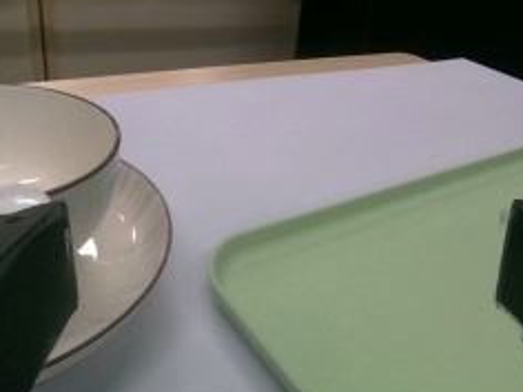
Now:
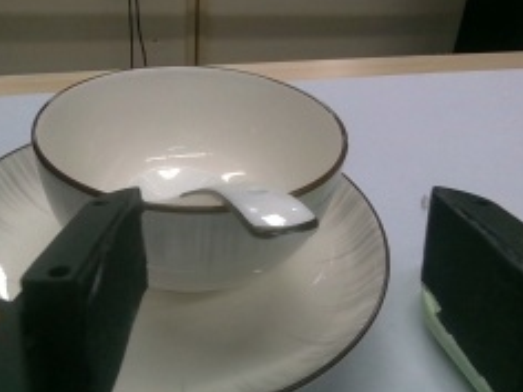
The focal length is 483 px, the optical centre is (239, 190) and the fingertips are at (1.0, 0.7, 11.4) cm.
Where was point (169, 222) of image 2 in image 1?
out of view
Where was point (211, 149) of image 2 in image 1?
[9, 161]
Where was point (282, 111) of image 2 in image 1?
[72, 119]
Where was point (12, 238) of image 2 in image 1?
out of view
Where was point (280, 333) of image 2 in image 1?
[78, 318]
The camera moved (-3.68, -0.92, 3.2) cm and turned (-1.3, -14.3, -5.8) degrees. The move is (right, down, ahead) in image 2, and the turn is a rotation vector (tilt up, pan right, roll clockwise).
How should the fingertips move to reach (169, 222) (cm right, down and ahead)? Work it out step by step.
In image 1: out of view, so can't triangulate
Estimated depth: about 14.1 cm
Right of the camera = (x - centre x) * depth / focal length = (169 - 239) * 14.1 / 483 = -2.0 cm
Down from the camera = (y - centre y) * depth / focal length = (222 - 190) * 14.1 / 483 = 0.9 cm
Offset = (right, down, depth) - fingertips = (-2.0, 0.9, 14.1) - (1.0, 0.7, 11.4) = (-3.0, 0.2, 2.7) cm
Would the fingertips close on that exact spot? no
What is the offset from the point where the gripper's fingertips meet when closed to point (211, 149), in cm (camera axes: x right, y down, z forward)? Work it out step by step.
In image 1: (9, 161)
Lens distortion: small
Without the rotation = (9, 161) rotated by (1.3, 14.3, 5.8) degrees = (147, 137)
Parallax in x = 147 - 211 = -64 px
Pixels from centre = 147 - 239 = -92 px
Depth = (focal length * move right - pixels from centre * move ahead) / parallax = (483 * (-3.68) - (-92) * 3.2) / (-64) = (-1777.44 - (-294.4)) / (-64) = -1483.04 / (-64) = 23.2 cm
Right of the camera = (x - centre x) * depth / focal length = (211 - 239) * 23.2 / 483 = -1.3 cm
Down from the camera = (y - centre y) * depth / focal length = (149 - 190) * 23.2 / 483 = -2.0 cm
Offset = (right, down, depth) - fingertips = (-1.3, -2.0, 23.2) - (1.0, 0.7, 11.4) = (-2.3, -2.7, 11.8) cm
Would the fingertips close on that exact spot? no
